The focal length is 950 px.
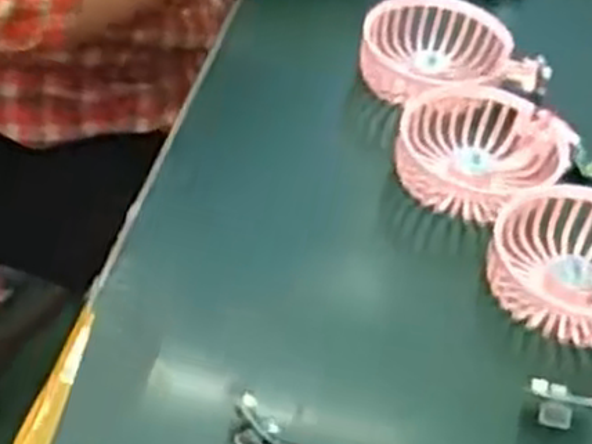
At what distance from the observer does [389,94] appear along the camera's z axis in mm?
603

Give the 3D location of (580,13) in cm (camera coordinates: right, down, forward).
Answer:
(19.7, -14.5, 71.9)

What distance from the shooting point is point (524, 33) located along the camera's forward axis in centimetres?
70.0

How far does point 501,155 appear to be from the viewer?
56.7cm

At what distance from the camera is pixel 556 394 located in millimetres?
437

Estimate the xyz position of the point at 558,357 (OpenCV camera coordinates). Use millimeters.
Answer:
(125, 66, 472)

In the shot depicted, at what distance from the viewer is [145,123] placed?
814mm

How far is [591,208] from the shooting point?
51.7 centimetres

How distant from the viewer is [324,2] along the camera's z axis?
2.321 ft

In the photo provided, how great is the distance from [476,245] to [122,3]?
324 mm

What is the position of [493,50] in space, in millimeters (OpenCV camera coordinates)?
(120, -105, 625)

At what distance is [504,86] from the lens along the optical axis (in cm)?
57.6

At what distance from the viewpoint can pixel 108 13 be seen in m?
0.694
